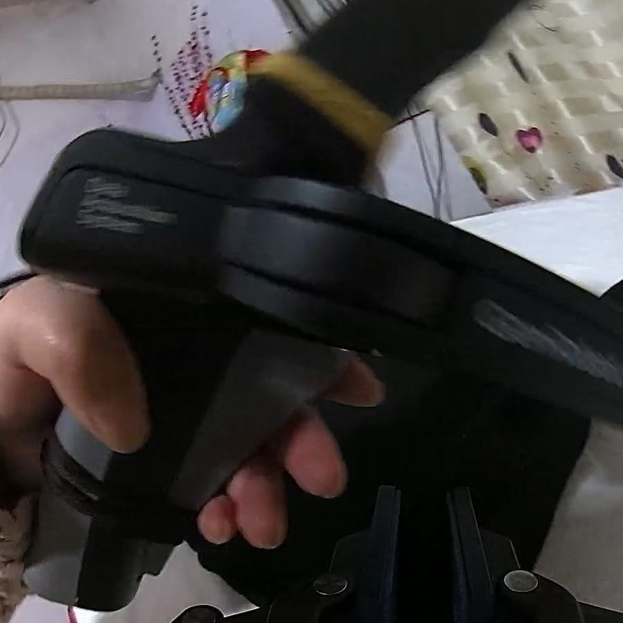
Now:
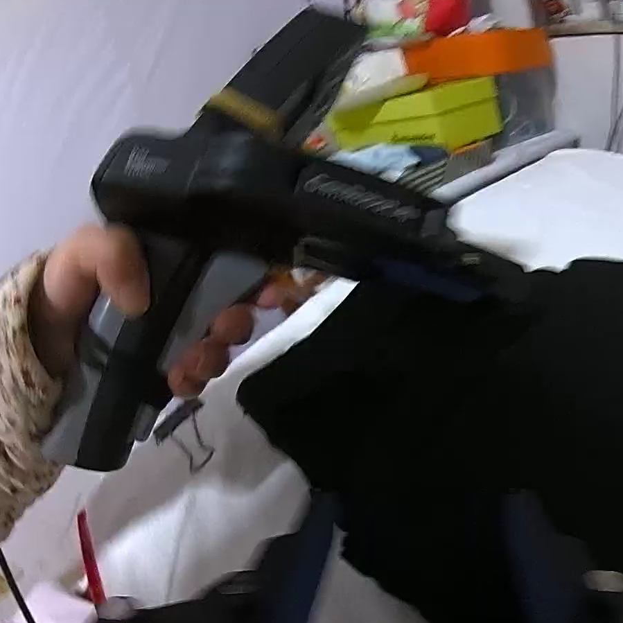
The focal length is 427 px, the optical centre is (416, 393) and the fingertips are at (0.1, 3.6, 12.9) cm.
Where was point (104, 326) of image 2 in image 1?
[82, 453]
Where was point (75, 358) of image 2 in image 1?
[45, 483]
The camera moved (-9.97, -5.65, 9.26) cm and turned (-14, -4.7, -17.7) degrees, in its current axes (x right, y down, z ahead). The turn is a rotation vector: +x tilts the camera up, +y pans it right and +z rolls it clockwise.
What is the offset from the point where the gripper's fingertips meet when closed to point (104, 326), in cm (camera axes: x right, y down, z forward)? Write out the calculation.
Same point in image 1: (82, 453)
Lens distortion: too large to triangulate
Estimated depth ≈ 13.7 cm
Right of the camera ≈ -12.6 cm
Down from the camera ≈ -2.7 cm
From the fingertips = (right, down, depth) − fingertips = (-12.6, -2.7, 13.7) − (0.1, 3.6, 12.9) = (-12.7, -6.3, 0.8) cm
Between the fingers? no
